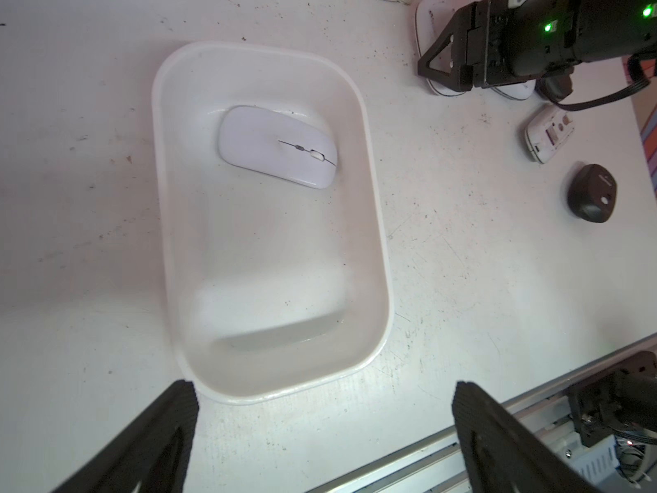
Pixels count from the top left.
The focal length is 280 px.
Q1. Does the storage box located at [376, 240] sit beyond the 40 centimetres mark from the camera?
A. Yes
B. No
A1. B

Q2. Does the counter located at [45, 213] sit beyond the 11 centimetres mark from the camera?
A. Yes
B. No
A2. A

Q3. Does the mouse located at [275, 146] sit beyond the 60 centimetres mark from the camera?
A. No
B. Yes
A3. A

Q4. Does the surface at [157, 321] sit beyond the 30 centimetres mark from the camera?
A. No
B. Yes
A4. A

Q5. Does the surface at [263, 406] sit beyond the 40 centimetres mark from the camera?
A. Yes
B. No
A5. B

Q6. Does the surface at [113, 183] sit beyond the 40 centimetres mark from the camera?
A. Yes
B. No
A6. B

